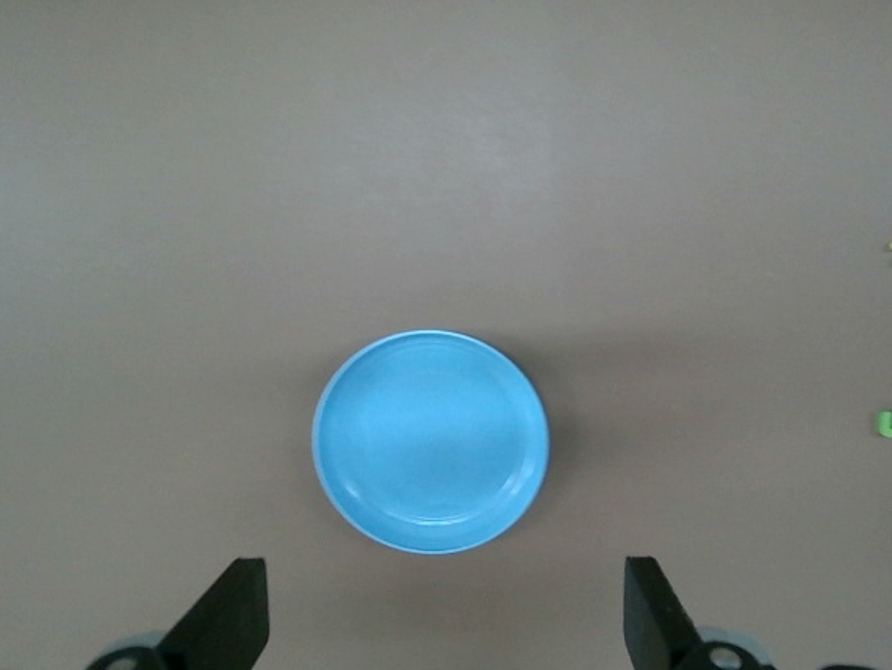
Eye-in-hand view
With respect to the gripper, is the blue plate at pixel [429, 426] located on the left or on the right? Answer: left
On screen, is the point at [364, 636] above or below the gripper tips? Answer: below
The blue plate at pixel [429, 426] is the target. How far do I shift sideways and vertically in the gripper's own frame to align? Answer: left: 0.04 m and down: 0.04 m
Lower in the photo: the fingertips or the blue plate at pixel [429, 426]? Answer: the fingertips
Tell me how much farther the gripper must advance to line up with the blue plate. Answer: 0.36 m
